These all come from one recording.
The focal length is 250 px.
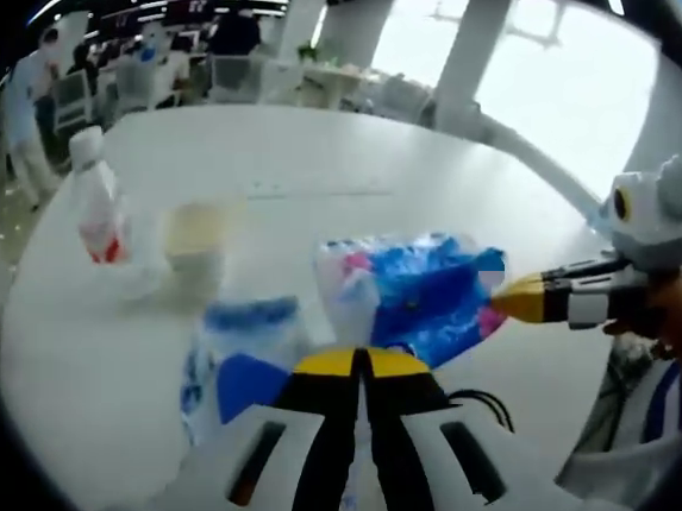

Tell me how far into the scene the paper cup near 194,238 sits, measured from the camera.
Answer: 191 mm
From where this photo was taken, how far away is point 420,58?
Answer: 2489 mm
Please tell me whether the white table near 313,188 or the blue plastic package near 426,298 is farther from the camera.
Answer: the white table
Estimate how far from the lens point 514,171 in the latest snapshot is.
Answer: 1057 mm
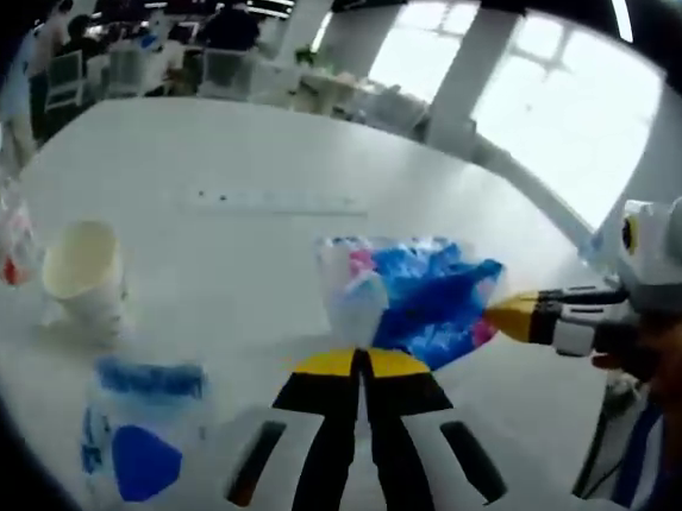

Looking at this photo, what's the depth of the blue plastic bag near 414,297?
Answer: 135 mm
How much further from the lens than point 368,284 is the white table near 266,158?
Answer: 294 mm
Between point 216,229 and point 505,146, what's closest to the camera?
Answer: point 216,229
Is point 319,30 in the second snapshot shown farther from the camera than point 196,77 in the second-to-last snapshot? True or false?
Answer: true
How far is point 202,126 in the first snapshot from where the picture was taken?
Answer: 534 mm
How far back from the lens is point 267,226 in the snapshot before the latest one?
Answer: 331 mm
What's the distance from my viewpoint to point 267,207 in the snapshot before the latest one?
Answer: 360 mm
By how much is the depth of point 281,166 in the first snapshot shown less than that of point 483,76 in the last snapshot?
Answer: 1376 mm
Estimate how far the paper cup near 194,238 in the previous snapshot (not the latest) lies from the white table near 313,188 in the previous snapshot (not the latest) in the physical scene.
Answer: 266 mm
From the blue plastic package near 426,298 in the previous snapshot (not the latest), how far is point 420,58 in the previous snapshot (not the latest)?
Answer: 3669 mm
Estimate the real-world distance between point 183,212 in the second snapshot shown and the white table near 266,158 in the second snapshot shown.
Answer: 214 mm
